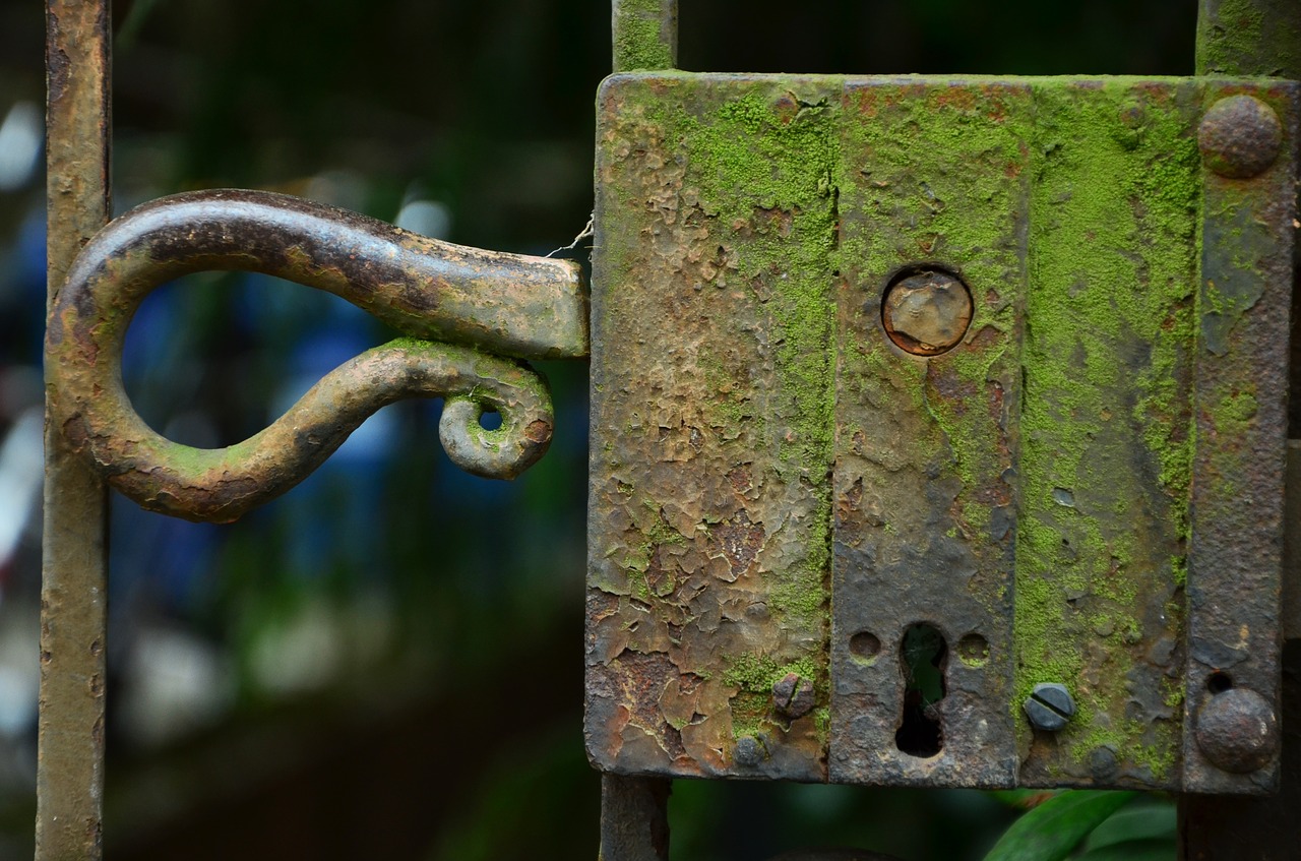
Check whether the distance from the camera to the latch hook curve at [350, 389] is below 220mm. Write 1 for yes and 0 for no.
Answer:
0
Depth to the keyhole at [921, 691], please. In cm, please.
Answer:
roughly 40cm
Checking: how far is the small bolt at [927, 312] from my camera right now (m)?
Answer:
roughly 0.38m
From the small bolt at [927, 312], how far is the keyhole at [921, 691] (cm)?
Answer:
roughly 9cm
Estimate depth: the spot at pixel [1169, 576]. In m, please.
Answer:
roughly 0.38m
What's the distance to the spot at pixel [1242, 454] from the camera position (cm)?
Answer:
roughly 38cm
